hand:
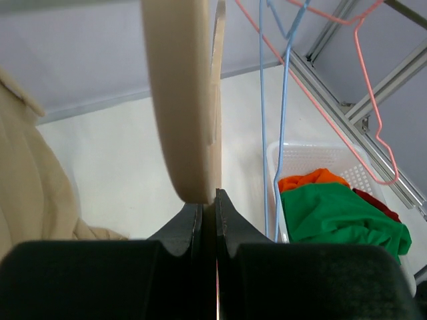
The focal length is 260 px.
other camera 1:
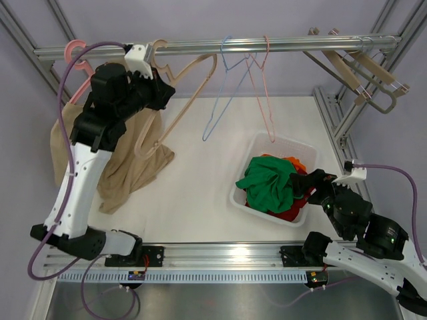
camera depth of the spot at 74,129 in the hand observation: 62.3 cm
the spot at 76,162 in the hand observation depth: 58.7 cm
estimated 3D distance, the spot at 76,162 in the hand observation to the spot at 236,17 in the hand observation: 52.1 cm
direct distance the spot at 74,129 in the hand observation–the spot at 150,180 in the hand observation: 22.7 cm
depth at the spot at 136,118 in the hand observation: 67.0 cm
